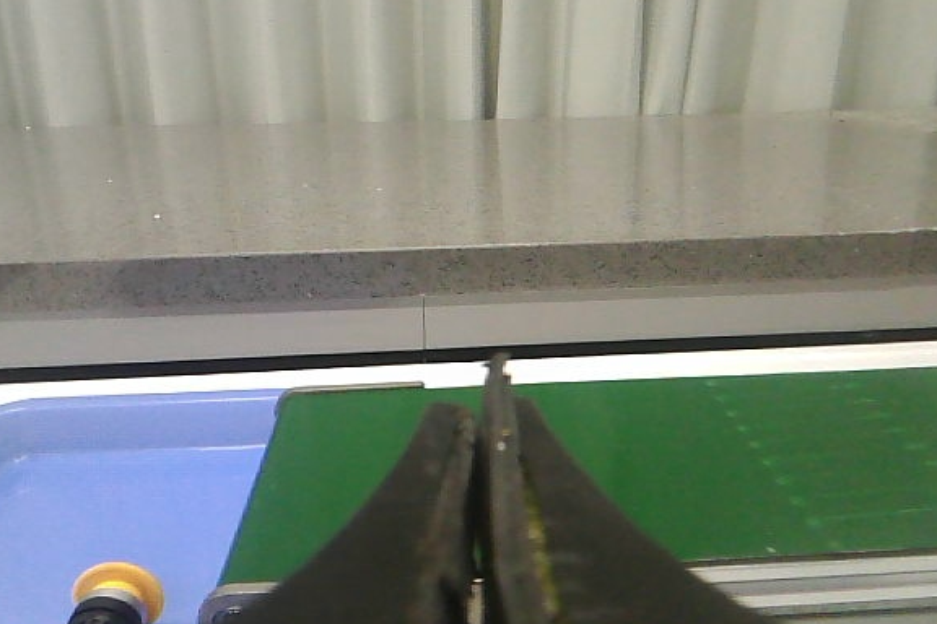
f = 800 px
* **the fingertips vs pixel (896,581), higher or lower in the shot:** Higher.
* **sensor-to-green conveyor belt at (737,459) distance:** 15 inches.
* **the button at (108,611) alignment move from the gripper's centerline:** 6 inches to the left, 7 inches down.
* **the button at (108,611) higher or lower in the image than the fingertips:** Lower.
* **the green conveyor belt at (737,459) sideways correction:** 5 inches to the right.
